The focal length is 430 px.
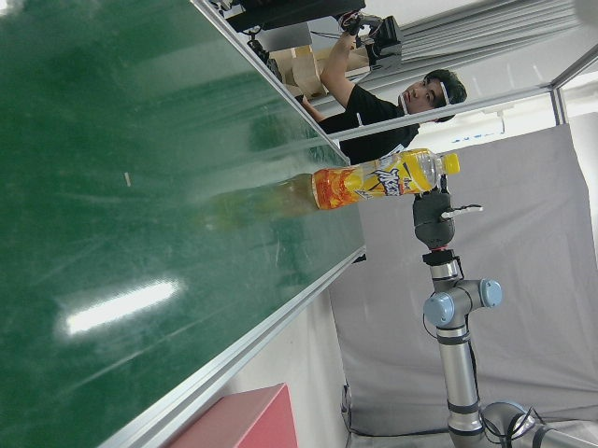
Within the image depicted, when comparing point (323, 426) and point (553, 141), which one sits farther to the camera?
point (553, 141)

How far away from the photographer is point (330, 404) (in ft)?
4.48

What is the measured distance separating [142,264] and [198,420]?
0.45 m

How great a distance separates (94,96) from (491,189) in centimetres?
152.7

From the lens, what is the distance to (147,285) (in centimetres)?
24.3

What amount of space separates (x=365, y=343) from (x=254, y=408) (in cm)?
112.5

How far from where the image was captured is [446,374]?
1153mm

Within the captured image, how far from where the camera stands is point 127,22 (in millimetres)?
286

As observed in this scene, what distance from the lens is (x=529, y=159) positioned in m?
1.51

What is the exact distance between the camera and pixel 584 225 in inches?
58.24

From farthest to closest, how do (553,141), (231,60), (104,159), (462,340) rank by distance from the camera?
1. (553,141)
2. (462,340)
3. (231,60)
4. (104,159)

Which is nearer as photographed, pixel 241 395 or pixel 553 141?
pixel 241 395

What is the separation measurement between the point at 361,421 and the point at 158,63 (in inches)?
62.27

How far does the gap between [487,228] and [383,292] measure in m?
0.45

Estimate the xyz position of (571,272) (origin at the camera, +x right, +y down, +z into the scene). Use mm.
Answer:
(940, 168, 1494)

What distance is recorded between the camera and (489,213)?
5.066 ft

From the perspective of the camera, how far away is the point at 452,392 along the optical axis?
1139 millimetres

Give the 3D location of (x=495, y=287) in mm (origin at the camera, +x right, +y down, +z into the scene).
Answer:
(525, 171, 1160)

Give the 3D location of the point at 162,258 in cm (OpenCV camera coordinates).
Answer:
(-8.4, 2.1, 26.2)

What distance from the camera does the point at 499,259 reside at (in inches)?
60.70

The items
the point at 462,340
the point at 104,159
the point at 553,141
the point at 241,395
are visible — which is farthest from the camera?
the point at 553,141

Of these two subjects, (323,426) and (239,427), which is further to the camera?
(323,426)

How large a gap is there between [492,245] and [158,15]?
1.47m
